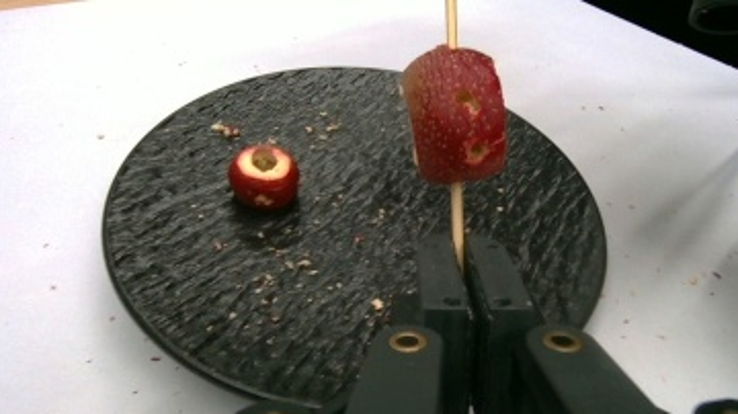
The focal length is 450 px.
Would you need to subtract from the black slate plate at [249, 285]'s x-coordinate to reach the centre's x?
No.
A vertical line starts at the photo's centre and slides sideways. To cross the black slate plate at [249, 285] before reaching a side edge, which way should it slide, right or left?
Left.
